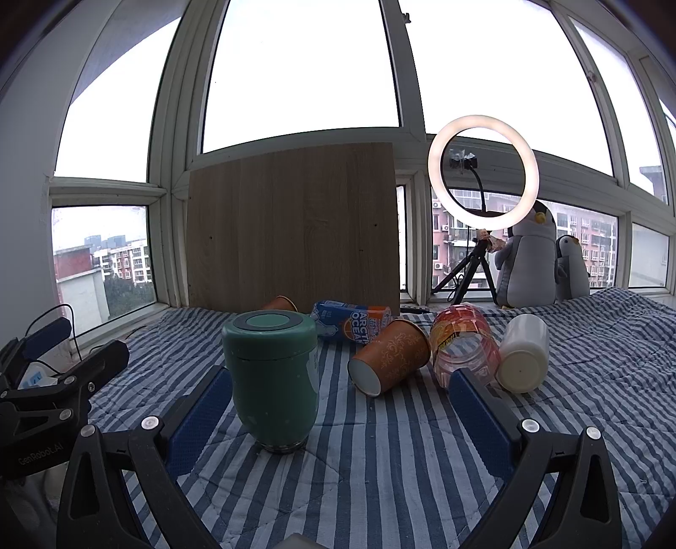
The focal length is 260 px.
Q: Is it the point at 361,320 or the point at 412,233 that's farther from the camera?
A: point at 412,233
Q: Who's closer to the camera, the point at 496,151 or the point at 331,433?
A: point at 331,433
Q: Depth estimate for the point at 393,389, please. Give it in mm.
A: 292
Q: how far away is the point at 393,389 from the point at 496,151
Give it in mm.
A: 616
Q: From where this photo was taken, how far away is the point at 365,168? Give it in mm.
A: 543
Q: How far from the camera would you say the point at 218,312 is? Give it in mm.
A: 571
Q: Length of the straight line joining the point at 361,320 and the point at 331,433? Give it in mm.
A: 195
